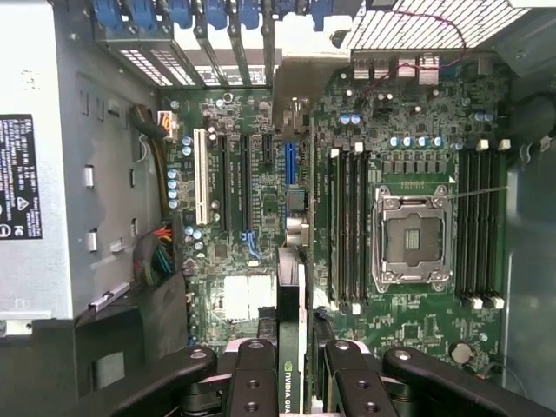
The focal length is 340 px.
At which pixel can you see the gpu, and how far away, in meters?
(294, 330), 0.127 meters

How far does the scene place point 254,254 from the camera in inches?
12.70

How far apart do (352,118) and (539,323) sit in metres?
0.239

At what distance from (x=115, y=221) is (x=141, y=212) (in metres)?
0.045

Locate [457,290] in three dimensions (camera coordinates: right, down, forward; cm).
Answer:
(17.4, 7.5, 32.7)

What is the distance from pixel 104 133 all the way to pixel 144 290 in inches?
4.37

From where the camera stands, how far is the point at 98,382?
19.9cm

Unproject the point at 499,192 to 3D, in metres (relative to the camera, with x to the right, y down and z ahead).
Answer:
(0.211, -0.019, 0.322)

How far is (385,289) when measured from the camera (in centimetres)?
33.0

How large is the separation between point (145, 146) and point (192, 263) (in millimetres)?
117

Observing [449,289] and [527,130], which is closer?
[527,130]

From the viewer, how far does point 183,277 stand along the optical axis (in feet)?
1.063

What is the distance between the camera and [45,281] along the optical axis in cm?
17.9

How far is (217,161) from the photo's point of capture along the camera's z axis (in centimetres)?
31.8

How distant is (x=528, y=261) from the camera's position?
30.0cm

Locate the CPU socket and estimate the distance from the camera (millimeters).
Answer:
(410, 236), 325 millimeters

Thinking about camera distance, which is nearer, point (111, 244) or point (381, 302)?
point (111, 244)

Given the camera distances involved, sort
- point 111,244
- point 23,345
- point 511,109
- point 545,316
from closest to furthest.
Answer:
1. point 23,345
2. point 111,244
3. point 545,316
4. point 511,109

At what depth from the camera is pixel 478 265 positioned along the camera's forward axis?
0.325m

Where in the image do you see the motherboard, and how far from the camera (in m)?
[410, 327], 0.334 m
